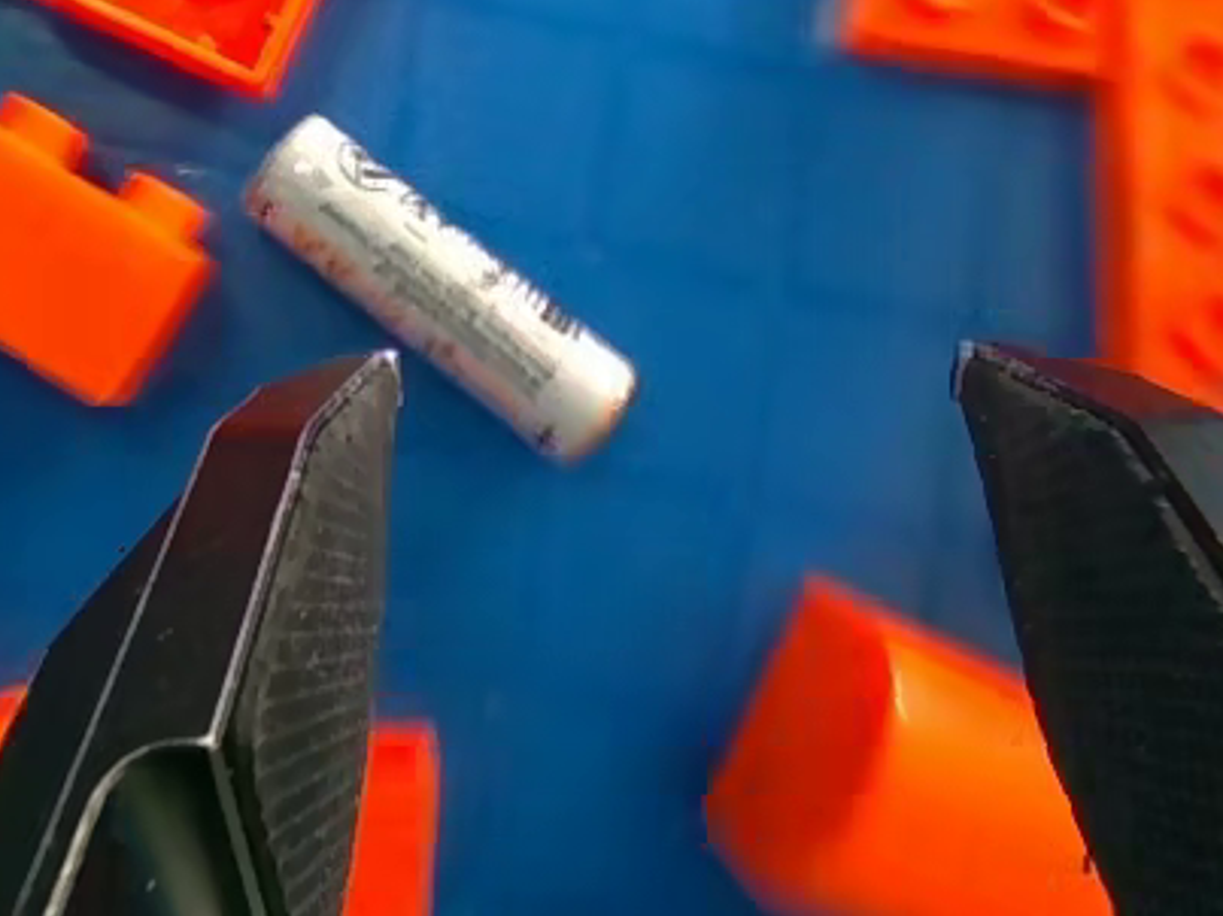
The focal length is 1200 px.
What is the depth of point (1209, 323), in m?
0.138
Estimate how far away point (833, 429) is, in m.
0.143
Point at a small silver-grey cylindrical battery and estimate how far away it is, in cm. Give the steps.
Pixel: (335, 204)
Edges: (270, 152), (610, 426)
Size in pixels = √((610 - 270)² + (426 - 152)²) = 437 px
Real size ≈ 4.7 cm
Depth = focal length · real size / size in pixels = 1200 · 4.7 / 437 = 12.9 cm
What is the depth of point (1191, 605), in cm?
6.8
